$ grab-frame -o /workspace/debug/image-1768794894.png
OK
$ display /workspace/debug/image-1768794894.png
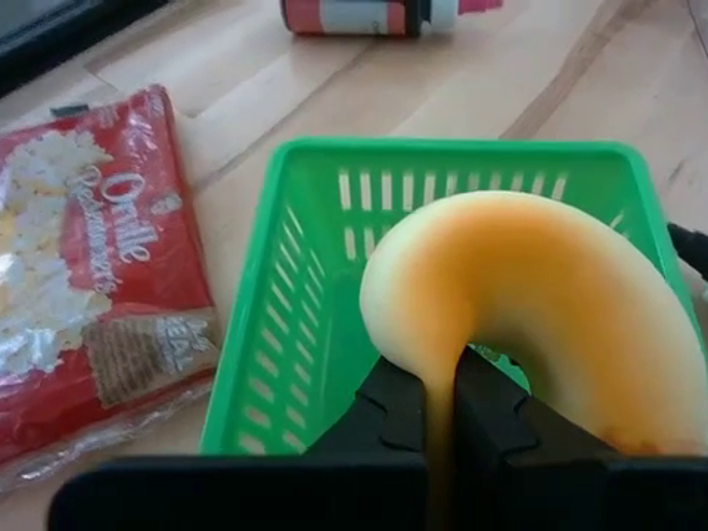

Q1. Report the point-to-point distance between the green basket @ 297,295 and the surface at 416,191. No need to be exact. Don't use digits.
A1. five centimetres

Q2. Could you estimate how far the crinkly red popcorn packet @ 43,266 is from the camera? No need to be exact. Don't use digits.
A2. eighteen centimetres

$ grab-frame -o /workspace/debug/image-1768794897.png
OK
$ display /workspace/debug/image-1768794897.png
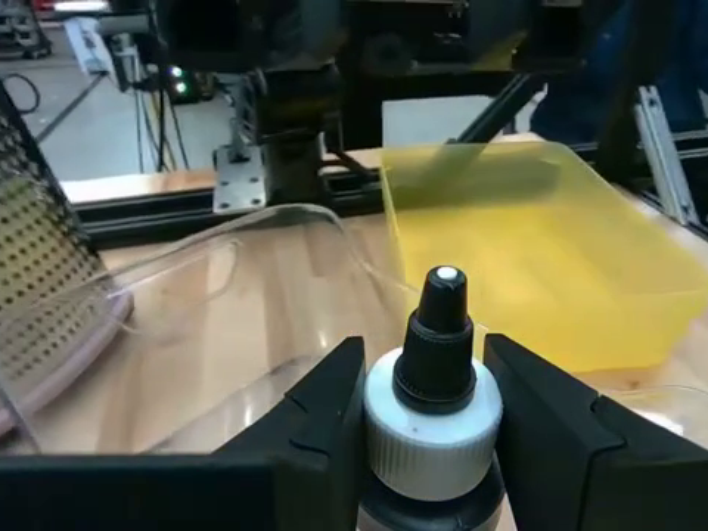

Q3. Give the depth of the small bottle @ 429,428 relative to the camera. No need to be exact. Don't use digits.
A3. eight centimetres

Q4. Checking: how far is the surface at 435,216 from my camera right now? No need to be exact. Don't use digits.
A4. forty-seven centimetres

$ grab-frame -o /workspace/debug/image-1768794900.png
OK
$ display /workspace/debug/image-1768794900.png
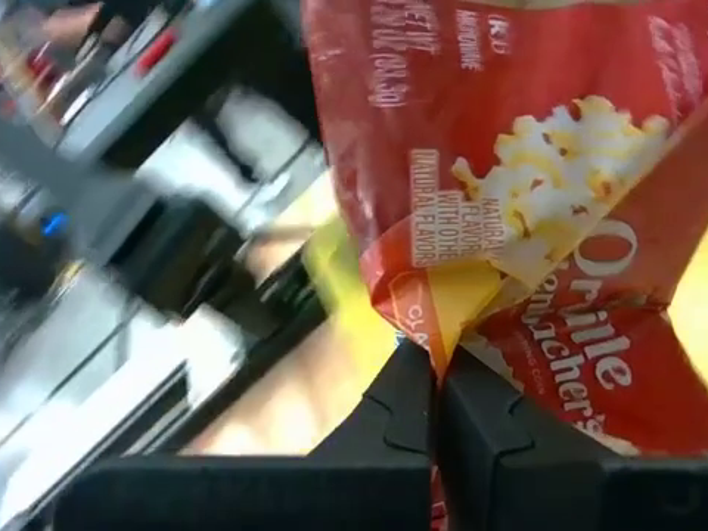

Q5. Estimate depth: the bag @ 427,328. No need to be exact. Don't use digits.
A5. eight centimetres

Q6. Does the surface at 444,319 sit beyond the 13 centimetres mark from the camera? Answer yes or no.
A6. no

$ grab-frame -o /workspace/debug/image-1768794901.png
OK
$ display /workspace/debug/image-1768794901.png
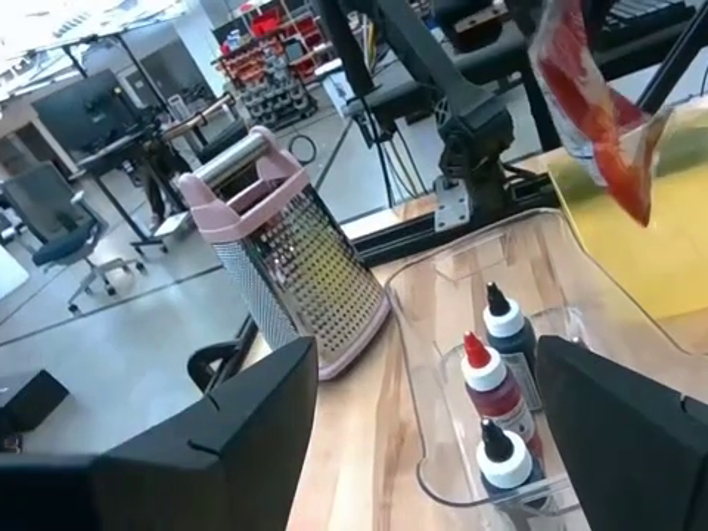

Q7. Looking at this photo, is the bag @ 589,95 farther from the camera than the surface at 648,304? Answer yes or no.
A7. no

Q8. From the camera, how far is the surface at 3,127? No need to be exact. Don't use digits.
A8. four hundred seventy-one centimetres

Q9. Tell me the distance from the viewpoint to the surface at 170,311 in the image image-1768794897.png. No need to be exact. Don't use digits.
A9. thirty-seven centimetres

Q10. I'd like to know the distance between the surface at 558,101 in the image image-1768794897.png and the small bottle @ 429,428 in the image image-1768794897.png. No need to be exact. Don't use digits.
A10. one hundred nineteen centimetres

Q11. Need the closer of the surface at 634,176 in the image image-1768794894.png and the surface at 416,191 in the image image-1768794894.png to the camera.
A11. the surface at 634,176 in the image image-1768794894.png

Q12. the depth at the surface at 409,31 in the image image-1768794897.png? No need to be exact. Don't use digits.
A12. twenty-one centimetres

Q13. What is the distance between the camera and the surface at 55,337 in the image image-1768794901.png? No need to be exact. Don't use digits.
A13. three hundred eighty-seven centimetres

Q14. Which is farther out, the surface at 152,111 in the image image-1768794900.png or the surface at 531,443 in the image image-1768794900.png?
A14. the surface at 152,111 in the image image-1768794900.png

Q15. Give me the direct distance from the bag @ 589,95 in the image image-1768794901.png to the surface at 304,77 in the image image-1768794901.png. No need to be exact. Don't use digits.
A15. five hundred twenty-seven centimetres

